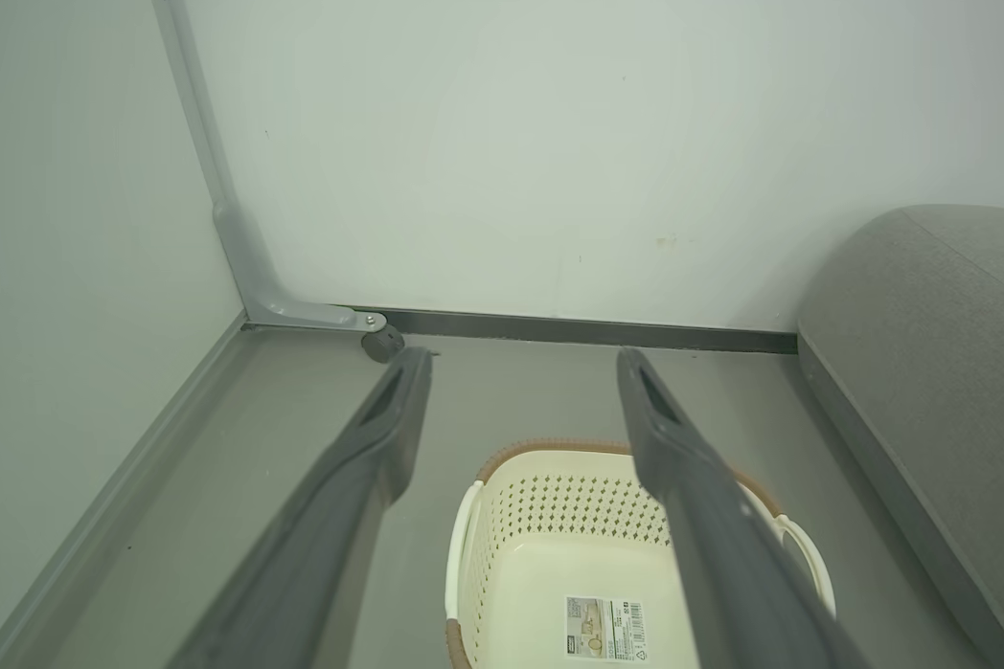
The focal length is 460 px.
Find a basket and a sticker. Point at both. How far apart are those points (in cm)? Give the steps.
Basket: pixel (562, 574), depth ≈ 51.5 cm
Sticker: pixel (605, 622), depth ≈ 48.2 cm
Difference across the image ≈ 5.6 cm
Depth difference = 51.5 − 48.2 = 3.3 cm
Total distance = √(difference across the image² + depth difference²) = √(5.6² + 3.3²) = 6.5 cm
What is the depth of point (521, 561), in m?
0.522
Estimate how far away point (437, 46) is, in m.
0.532
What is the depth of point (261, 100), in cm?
56.5
